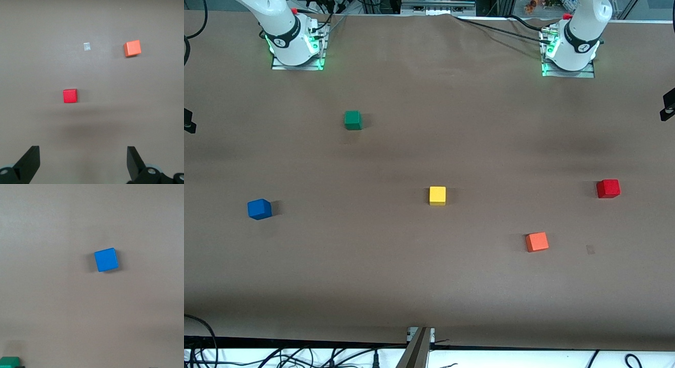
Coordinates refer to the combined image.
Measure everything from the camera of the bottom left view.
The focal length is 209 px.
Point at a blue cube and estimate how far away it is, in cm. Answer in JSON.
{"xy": [106, 260], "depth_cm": 50.6}
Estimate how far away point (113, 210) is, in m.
0.528
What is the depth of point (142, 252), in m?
0.551
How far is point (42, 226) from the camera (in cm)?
53.7
